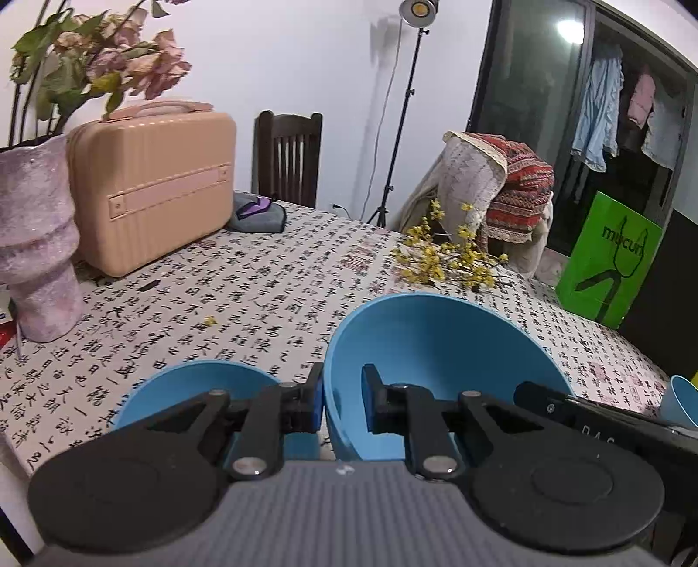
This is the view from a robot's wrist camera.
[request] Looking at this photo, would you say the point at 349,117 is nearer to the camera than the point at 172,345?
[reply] nope
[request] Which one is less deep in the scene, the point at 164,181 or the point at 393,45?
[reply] In the comparison between the point at 164,181 and the point at 393,45, the closer to the camera is the point at 164,181.
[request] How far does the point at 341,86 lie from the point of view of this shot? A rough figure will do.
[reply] Along the camera's viewing axis, the point at 341,86 is 1.3 m out.
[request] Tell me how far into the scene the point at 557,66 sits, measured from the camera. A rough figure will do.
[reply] The point at 557,66 has a depth from the camera of 1.4 m.
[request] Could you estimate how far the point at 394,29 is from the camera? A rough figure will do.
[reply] The range from the camera to the point at 394,29 is 1.4 m.
